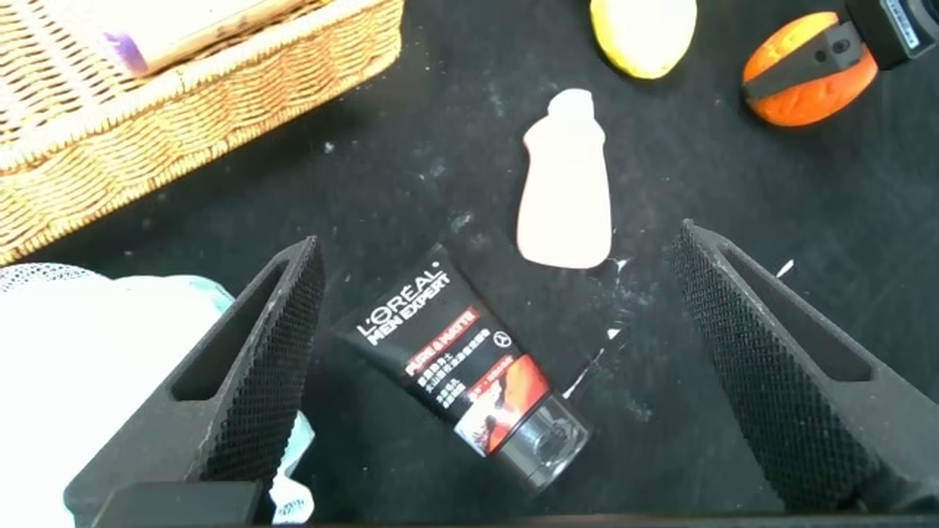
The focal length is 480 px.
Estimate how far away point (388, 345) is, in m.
0.237
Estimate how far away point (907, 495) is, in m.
0.061
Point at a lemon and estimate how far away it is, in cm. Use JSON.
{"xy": [643, 30], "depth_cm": 31.1}
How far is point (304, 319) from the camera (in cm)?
10.7
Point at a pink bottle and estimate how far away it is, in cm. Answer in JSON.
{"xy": [568, 206], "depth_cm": 27.0}
